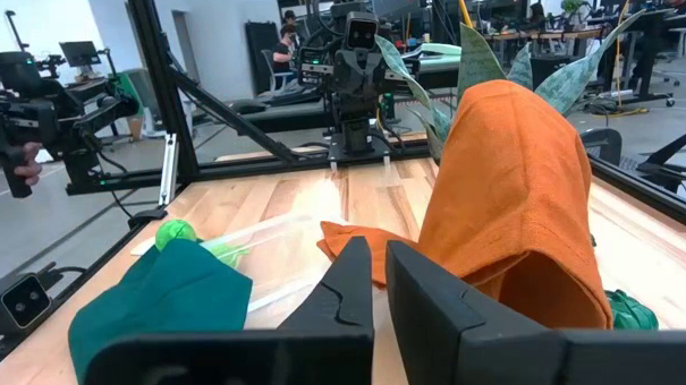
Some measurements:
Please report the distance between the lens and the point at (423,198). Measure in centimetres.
57.3 cm.
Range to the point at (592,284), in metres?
0.158 m.
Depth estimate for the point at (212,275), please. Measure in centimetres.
30.9 cm.
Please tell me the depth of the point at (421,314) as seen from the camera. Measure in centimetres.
7.2 cm.
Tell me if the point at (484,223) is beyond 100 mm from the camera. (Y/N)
Y.
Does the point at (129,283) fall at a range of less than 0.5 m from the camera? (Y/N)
Y.
